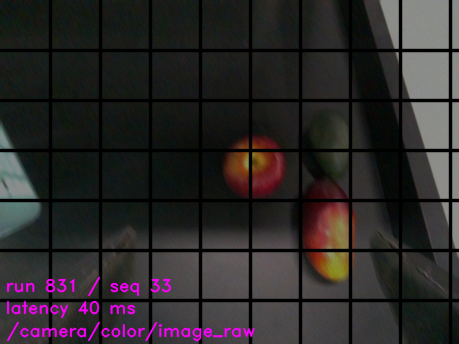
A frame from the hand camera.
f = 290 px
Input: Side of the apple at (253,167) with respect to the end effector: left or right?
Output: right
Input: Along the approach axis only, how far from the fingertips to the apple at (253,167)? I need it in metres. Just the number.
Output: 0.232
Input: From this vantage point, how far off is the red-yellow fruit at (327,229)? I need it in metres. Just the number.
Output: 0.336
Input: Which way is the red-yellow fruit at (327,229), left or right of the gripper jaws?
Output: right
